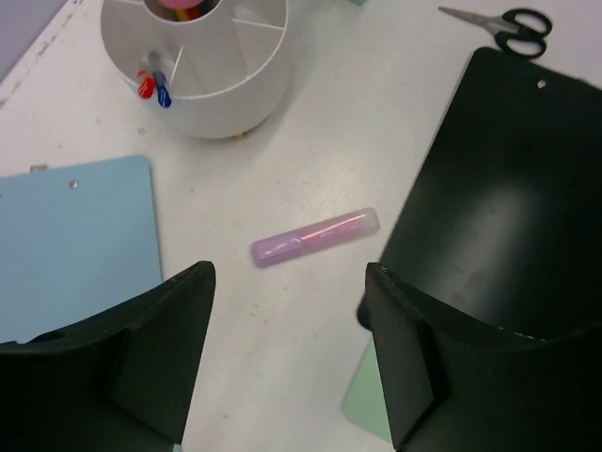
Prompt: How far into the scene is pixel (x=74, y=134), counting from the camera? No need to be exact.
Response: It's 36 cm away.

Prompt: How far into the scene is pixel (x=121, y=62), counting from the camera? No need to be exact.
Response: It's 28 cm away.

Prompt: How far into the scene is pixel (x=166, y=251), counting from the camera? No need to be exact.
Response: It's 34 cm away.

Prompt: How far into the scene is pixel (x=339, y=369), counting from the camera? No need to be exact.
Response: It's 32 cm away.

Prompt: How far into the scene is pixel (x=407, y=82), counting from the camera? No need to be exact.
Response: It's 37 cm away.

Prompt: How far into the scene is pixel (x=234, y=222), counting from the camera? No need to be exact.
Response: It's 35 cm away.

